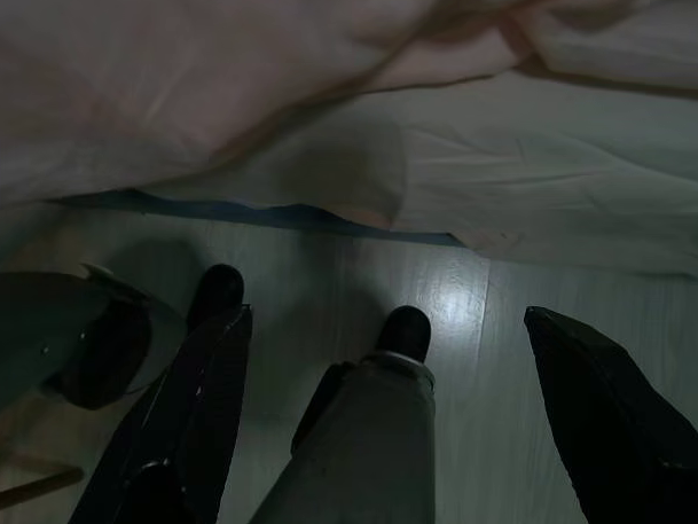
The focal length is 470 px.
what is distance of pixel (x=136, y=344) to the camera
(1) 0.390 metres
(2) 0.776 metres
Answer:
1
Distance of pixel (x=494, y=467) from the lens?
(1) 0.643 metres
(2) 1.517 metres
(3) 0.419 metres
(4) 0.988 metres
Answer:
1
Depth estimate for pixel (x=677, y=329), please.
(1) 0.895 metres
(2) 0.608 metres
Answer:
2
